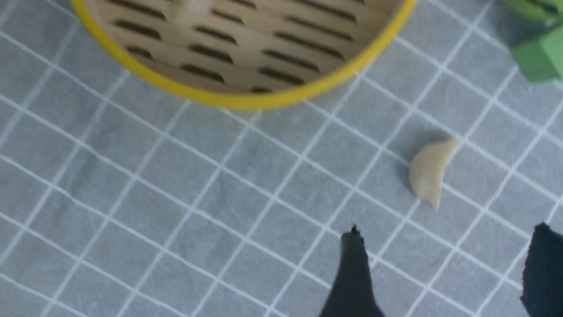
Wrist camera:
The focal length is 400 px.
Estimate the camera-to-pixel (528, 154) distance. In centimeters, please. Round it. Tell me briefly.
About 31 cm from the camera.

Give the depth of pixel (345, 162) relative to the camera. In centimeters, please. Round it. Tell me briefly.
About 30 cm.

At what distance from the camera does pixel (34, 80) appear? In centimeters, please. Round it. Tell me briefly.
Pixel (34, 80) sits about 29 cm away.

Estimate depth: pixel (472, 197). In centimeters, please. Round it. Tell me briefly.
It's roughly 31 cm from the lens.

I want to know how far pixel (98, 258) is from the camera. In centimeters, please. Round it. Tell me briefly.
It's about 30 cm away.

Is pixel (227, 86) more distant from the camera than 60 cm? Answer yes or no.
no

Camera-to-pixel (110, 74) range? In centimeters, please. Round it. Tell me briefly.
Estimated at 29 cm.

